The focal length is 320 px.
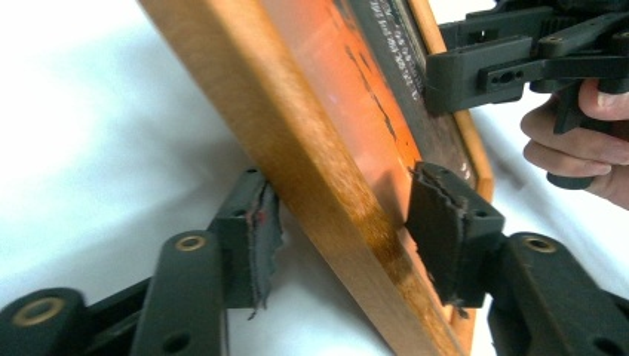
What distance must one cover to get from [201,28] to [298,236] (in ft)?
0.271

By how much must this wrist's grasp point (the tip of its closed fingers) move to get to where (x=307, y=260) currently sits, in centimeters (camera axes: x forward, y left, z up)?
(1.7, 1.2, -2.6)

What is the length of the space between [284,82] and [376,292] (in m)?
0.062

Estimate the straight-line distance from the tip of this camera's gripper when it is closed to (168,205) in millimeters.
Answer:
62

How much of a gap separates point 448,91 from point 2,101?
158 mm

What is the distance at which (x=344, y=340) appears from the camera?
0.122 metres

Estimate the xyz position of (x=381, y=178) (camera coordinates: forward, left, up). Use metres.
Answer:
(0.108, -0.023, 0.000)

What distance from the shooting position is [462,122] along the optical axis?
0.614ft

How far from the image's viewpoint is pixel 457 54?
0.124 meters

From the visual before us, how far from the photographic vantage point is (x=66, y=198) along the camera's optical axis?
100mm

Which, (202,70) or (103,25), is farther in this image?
(103,25)

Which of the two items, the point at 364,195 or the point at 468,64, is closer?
the point at 364,195

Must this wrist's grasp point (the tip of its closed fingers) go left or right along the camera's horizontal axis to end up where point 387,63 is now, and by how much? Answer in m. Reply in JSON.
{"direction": "right", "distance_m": 0.022}

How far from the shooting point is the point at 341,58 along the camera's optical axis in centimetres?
10.3

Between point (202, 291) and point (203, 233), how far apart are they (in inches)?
0.68

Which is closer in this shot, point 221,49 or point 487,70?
point 221,49

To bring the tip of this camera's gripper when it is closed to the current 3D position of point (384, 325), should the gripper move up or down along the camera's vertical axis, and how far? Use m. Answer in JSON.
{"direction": "down", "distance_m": 0.038}

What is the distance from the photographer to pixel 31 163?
10.0 centimetres

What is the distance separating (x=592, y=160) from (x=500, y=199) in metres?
0.055

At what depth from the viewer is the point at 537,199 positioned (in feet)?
0.816

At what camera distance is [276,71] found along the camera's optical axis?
68mm

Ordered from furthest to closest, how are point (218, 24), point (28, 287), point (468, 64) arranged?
point (468, 64), point (28, 287), point (218, 24)

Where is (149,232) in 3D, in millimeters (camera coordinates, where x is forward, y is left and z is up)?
(107, 55, -18)

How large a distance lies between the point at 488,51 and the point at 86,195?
0.155m

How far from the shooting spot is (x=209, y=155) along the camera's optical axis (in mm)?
131

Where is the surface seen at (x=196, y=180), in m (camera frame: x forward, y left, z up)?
(0.124, 0.045, -0.001)

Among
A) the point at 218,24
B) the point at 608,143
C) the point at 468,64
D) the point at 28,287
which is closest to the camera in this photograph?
the point at 218,24
